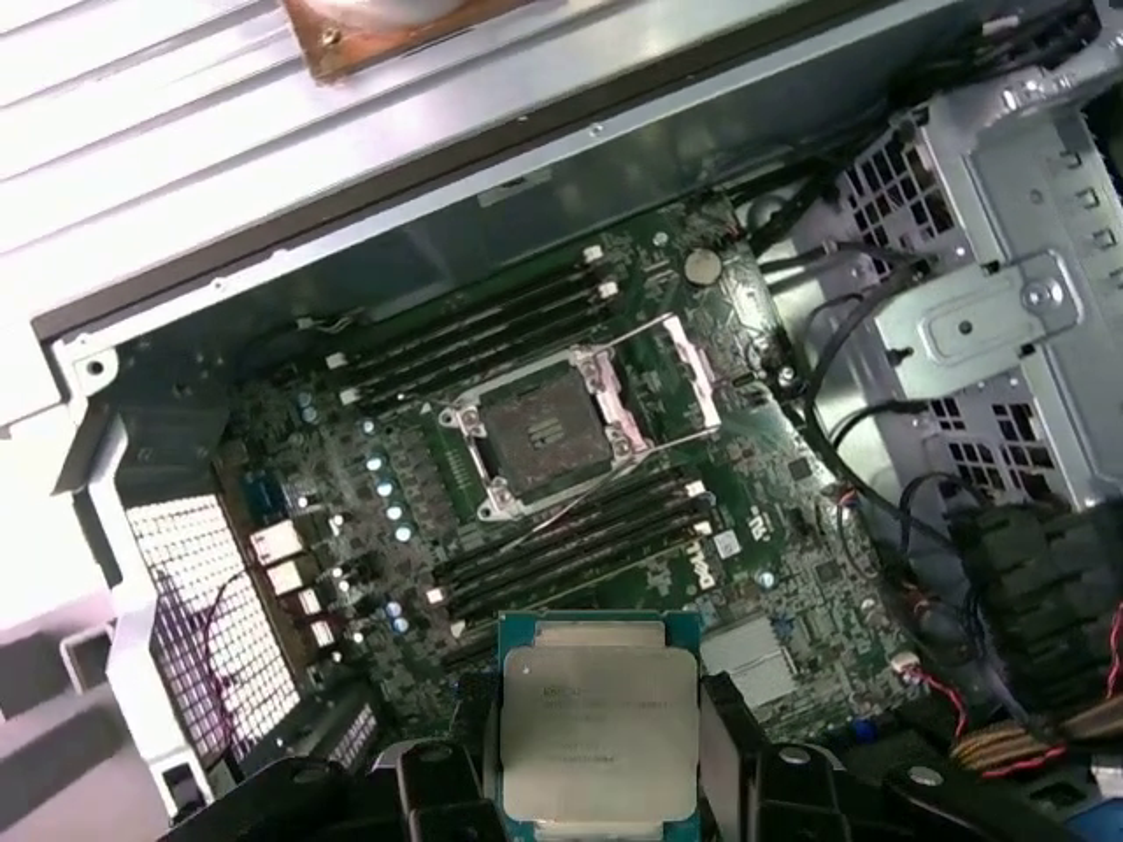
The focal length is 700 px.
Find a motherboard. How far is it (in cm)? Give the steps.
Position in the image: (564, 434)
Endpoints: (296, 627), (806, 448)
Span in the image = √((806 − 296)² + (627 − 448)²) = 541 px
Actual span ≈ 29.0 cm
Distance from the camera = focal length × actual span ÷ span in the image = 700 × 29.0 ÷ 541 = 37.5 cm
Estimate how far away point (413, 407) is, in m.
0.381
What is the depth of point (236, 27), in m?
0.405
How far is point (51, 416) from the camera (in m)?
0.235
